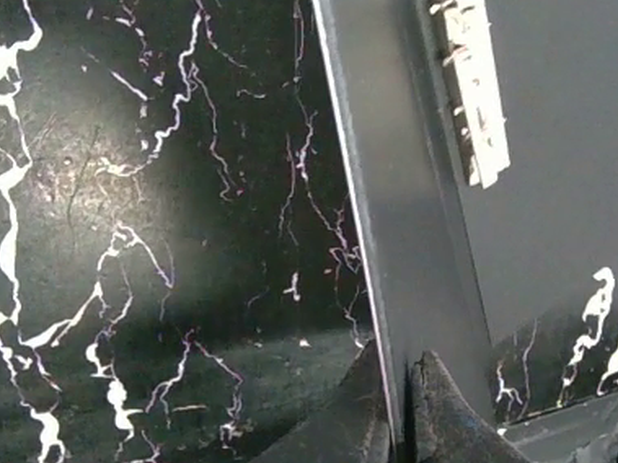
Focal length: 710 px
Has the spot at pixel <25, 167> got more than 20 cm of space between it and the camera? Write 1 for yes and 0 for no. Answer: 1
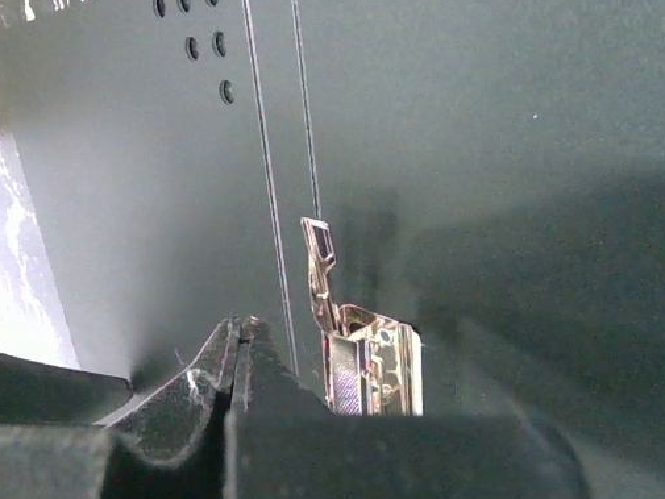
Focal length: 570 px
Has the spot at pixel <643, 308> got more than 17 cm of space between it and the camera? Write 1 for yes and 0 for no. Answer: 0
